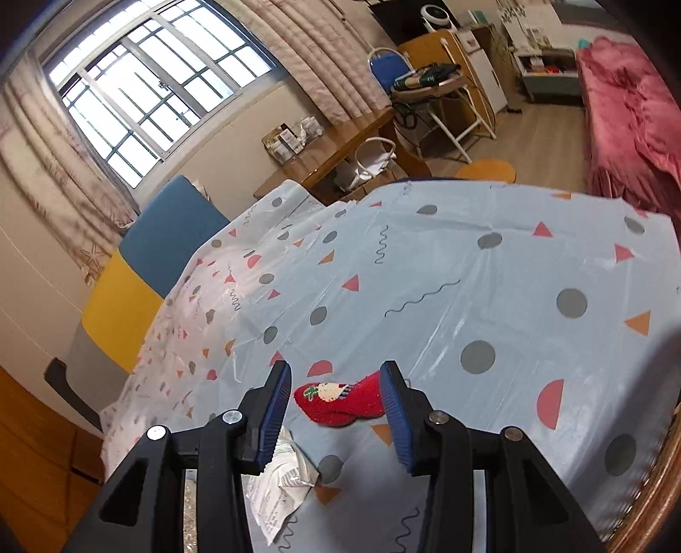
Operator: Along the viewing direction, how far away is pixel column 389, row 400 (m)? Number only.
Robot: 0.096
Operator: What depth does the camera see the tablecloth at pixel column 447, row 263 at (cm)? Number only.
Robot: 27.4
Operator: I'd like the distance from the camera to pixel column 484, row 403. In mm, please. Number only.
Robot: 169
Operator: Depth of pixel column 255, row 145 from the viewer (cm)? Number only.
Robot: 108.7
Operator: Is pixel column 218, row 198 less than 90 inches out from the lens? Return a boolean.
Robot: True
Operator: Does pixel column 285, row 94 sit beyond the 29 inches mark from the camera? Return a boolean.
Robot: True
